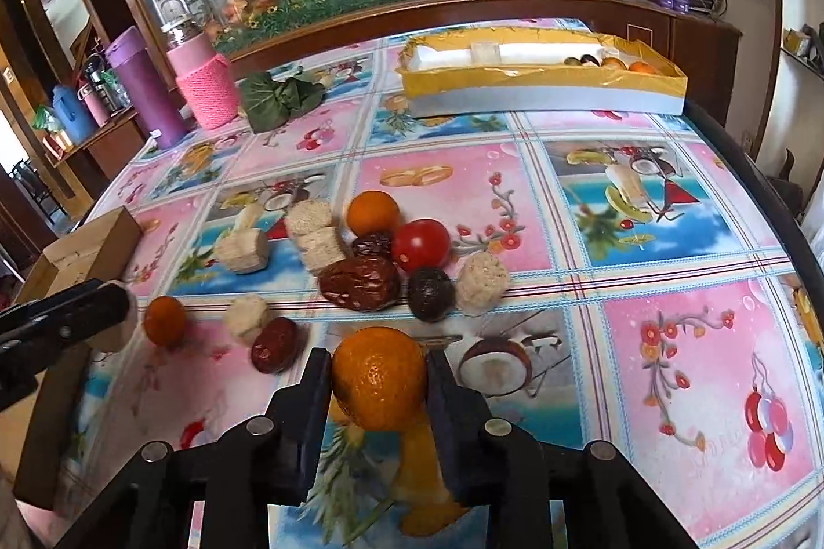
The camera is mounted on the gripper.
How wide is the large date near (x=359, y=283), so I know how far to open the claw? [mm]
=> 29 mm
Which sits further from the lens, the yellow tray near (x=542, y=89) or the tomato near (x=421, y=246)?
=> The yellow tray
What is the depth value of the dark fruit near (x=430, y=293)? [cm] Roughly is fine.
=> 16 cm
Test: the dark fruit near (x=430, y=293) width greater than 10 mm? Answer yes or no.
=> Yes
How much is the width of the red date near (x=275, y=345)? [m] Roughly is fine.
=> 0.02 m
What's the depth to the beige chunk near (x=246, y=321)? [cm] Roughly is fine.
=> 18 cm
